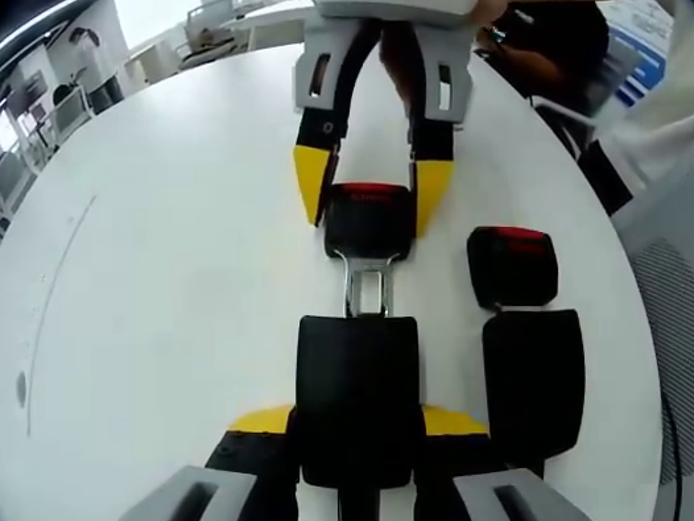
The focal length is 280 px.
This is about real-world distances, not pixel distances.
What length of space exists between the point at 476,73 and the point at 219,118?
38.5cm

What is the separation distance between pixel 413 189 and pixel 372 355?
9.9 centimetres

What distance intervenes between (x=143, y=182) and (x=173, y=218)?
0.293 ft

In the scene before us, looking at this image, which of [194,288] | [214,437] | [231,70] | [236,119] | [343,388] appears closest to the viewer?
[343,388]

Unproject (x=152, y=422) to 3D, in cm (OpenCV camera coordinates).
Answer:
(-11.6, 9.4, 11.4)

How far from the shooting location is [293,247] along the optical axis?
0.172m

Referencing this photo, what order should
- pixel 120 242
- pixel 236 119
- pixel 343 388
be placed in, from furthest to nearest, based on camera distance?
pixel 236 119 > pixel 120 242 > pixel 343 388

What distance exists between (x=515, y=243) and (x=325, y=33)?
0.159 metres

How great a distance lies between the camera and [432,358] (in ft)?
0.439

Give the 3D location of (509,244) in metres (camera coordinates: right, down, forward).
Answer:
(0.087, -0.009, 0.131)

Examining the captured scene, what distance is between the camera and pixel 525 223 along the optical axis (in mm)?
178

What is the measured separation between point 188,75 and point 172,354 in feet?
1.805

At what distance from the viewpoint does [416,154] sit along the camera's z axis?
0.468 ft

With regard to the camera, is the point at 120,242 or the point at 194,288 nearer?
the point at 194,288

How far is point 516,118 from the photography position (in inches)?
10.39

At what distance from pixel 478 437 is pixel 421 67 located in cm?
17.5

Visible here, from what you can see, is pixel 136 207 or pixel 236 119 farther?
pixel 236 119

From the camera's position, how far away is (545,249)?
0.423ft

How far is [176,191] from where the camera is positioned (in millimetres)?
209

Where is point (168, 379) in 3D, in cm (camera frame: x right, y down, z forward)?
(-10.6, 6.8, 12.9)

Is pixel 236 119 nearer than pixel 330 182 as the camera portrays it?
No

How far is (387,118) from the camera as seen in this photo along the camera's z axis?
248mm

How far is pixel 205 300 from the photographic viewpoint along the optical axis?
0.509ft
